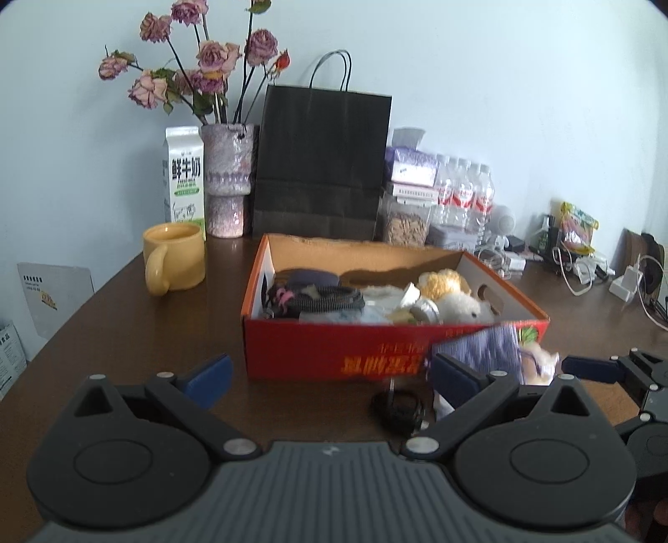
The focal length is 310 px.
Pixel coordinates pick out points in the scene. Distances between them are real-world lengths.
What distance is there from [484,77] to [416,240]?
1.628 ft

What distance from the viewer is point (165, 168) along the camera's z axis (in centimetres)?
51.3

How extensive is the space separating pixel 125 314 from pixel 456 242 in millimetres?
644

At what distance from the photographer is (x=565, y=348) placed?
1.214 ft

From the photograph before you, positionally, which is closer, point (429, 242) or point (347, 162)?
point (347, 162)

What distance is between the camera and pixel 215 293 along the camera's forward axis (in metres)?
0.42

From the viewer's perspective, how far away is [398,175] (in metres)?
0.59

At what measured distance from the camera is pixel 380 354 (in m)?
0.28

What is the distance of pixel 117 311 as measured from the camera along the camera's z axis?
345 millimetres

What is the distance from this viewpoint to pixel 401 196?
603 millimetres

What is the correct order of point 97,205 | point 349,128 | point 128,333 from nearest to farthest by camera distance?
point 128,333 → point 349,128 → point 97,205

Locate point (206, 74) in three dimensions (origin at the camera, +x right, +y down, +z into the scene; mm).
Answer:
(-214, -348, 417)

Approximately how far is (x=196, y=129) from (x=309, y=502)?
0.65 meters

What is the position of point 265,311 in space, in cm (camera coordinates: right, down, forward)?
(-6.8, 3.4, 31.4)

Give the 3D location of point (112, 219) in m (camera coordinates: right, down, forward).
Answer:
(-0.615, -0.165, 0.703)

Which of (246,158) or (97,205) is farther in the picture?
(97,205)

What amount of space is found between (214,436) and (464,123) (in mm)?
834

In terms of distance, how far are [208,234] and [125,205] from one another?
0.30m

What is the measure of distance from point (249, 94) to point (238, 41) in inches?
6.18

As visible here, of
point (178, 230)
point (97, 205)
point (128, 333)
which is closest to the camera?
point (128, 333)

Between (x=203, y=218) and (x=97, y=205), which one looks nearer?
(x=203, y=218)

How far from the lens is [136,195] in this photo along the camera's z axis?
0.69 meters

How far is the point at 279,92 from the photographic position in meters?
0.54
